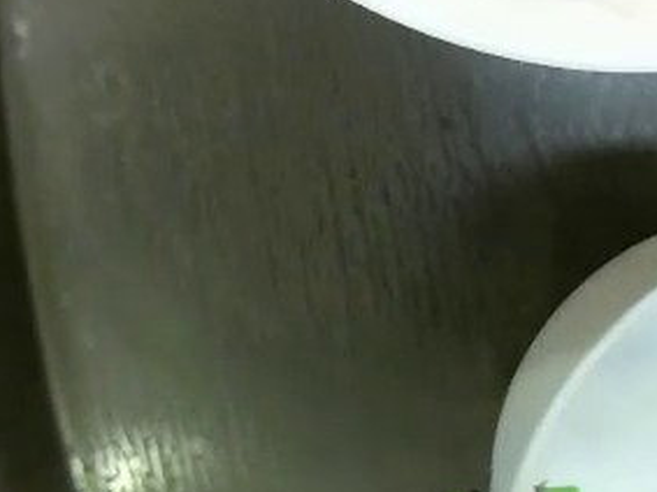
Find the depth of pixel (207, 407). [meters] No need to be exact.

0.21 meters, roughly.

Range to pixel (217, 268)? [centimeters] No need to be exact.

I'd say 20 centimeters.

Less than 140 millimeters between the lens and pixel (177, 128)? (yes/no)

no

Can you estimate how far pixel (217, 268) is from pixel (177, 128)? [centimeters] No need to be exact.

approx 3 centimeters

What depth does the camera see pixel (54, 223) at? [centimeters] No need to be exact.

Its depth is about 19 centimeters.

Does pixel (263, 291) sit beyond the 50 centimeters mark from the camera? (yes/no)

no

